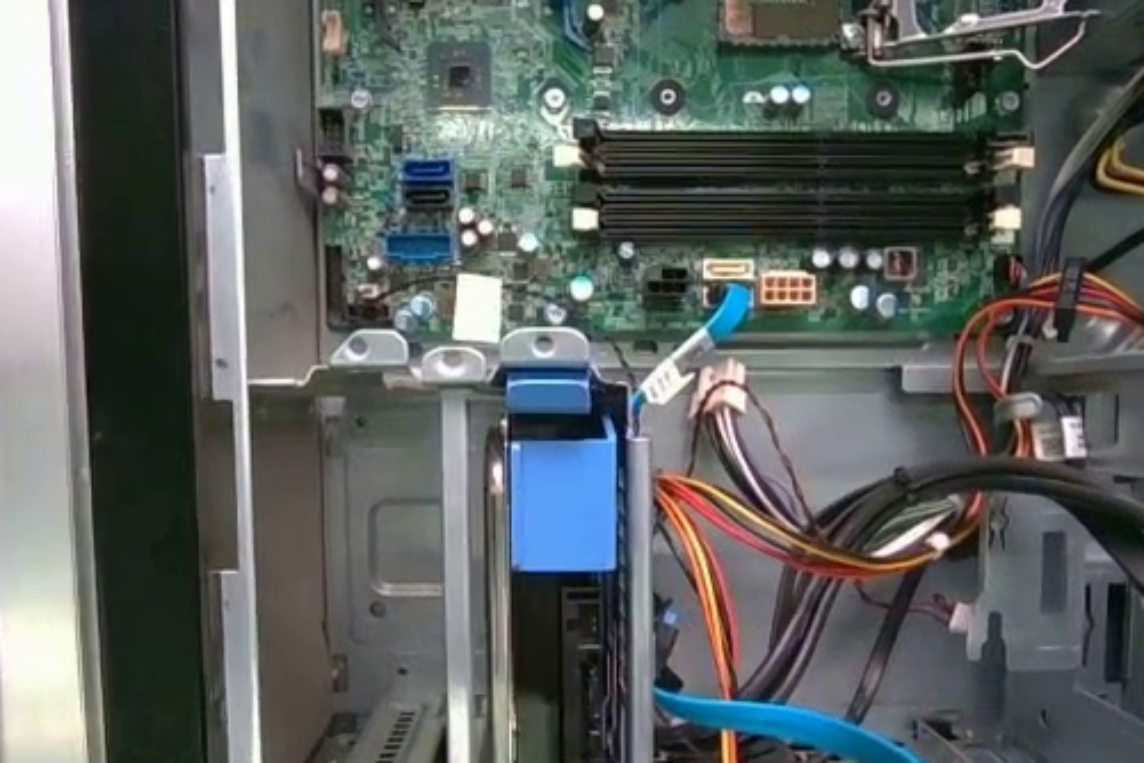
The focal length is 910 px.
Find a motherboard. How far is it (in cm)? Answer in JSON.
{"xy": [590, 124], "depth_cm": 28.9}
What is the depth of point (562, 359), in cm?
17.4
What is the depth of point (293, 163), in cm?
28.7
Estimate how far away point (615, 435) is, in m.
0.186
